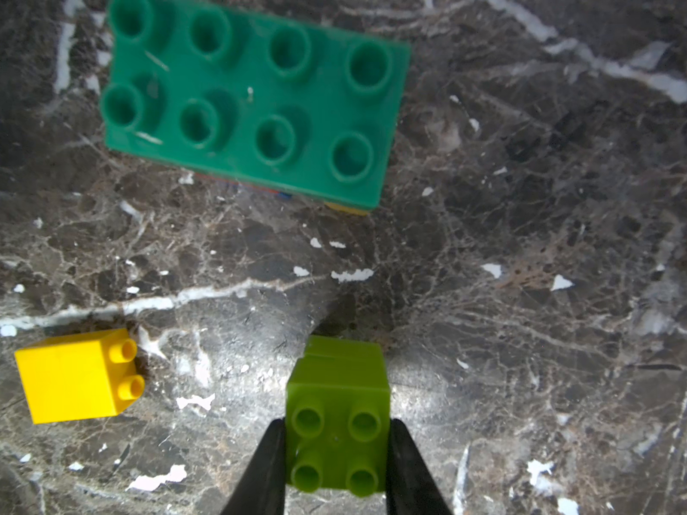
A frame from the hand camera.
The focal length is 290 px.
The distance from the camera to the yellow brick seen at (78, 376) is 11.5 cm.
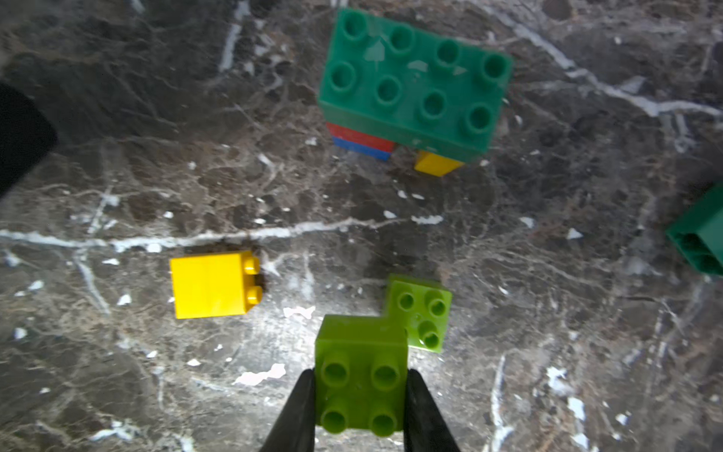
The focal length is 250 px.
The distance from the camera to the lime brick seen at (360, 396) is 8.4 cm.
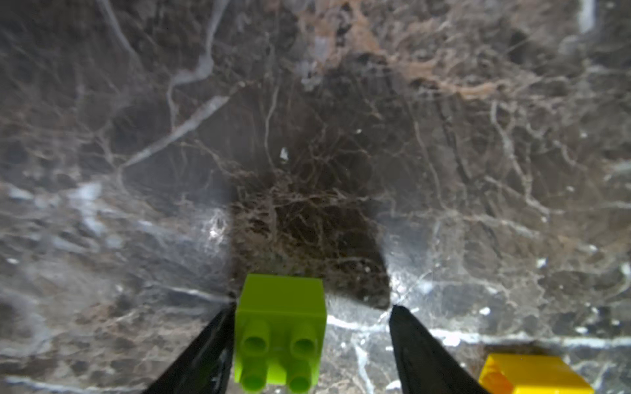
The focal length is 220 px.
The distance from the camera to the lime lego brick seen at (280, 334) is 7.6 cm.
